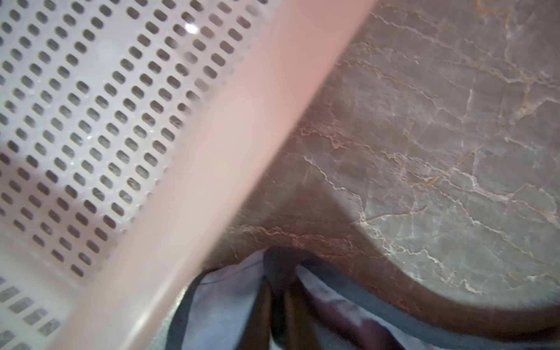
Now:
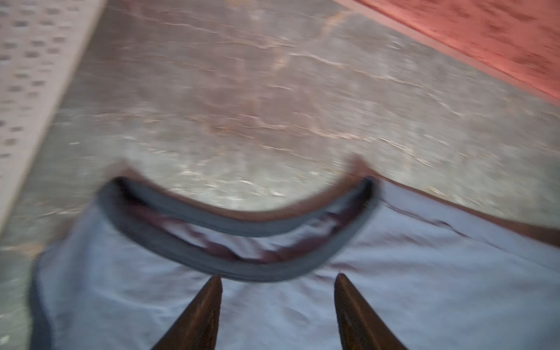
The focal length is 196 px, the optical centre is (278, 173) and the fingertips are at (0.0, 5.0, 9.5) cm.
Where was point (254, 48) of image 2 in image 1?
[495, 79]
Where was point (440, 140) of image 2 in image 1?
out of view
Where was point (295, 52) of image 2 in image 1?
[553, 97]
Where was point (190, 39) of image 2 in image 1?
[413, 50]
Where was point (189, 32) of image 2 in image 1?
[414, 41]
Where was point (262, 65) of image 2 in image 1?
[500, 105]
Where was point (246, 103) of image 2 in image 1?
[464, 155]
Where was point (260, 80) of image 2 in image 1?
[491, 126]
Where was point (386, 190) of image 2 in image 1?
out of view
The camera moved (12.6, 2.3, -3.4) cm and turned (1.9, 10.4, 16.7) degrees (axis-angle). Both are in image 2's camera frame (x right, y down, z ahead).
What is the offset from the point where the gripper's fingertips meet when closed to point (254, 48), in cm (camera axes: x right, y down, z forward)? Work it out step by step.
Match in image 1: (495, 79)
Lens distortion: small
Without the rotation = (495, 79) rotated by (-1.9, -10.4, -16.7) degrees = (399, 55)
Disparity in x = 399 - 254 = 145 px
Pixels from centre = 399 - 278 = 121 px
Depth = (focal length * move right - pixels from centre * move ahead) / disparity = (196 * 12.6 - 121 * (-3.4)) / 145 = (2469.6 - (-411.4)) / 145 = 2881 / 145 = 19.9 cm
Right of the camera ≈ -2.4 cm
Down from the camera ≈ -11.9 cm
Offset = (right, down, depth) - fingertips = (-2.4, -11.9, 19.9) - (0.0, 5.0, 9.5) = (-2.4, -16.9, 10.4) cm
Between the fingers? no
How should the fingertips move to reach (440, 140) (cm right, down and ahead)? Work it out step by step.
Match in image 1: out of view, so can't triangulate
Estimated depth ≈ 22.8 cm
Right of the camera ≈ 19.0 cm
Down from the camera ≈ -3.6 cm
Offset = (right, down, depth) - fingertips = (19.0, -3.6, 22.8) - (0.0, 5.0, 9.5) = (19.0, -8.6, 13.3) cm
Between the fingers? no
